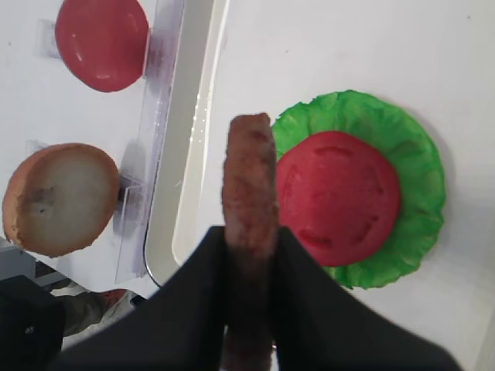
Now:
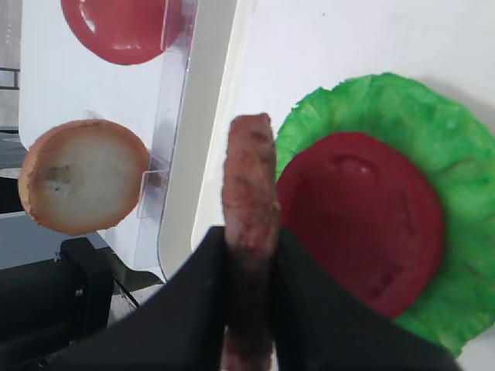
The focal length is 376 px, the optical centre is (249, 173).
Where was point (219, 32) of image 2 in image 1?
[195, 64]
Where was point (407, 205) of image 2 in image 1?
[374, 175]
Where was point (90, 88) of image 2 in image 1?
[33, 119]
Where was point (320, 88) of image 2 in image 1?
[300, 103]
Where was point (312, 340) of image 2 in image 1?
on the gripper
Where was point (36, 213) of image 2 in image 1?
[23, 236]
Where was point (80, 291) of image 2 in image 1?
[31, 328]
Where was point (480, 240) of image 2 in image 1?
[421, 190]
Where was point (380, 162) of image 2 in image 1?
[352, 149]
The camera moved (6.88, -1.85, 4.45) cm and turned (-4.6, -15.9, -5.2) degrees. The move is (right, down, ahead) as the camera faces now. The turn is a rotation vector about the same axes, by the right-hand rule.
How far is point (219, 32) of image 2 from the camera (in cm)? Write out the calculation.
Same point in image 1: (195, 64)
Lens distortion: small
With the camera's turn undone = (195, 64) rotated by (4.6, 15.9, 5.2) degrees = (312, 30)
Shift in x = 312 − 219 = 93 px
Pixels from centre = 312 − 249 = 63 px
Depth = (focal length × move right − pixels from centre × move ahead) / shift = (376 × 6.88 − 63 × 4.45) / 93 = (2586.88 − 280.35) / 93 = 2306.53 / 93 = 24.8 cm
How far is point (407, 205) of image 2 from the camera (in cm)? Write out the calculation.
Same point in image 1: (374, 175)
Lens distortion: small
With the camera's turn undone = (374, 175) rotated by (4.6, 15.9, 5.2) degrees = (506, 161)
Shift in x = 506 − 407 = 99 px
Pixels from centre = 506 − 249 = 257 px
Depth = (focal length × move right − pixels from centre × move ahead) / shift = (376 × 6.88 − 257 × 4.45) / 99 = (2586.88 − 1143.65) / 99 = 1443.23 / 99 = 14.6 cm
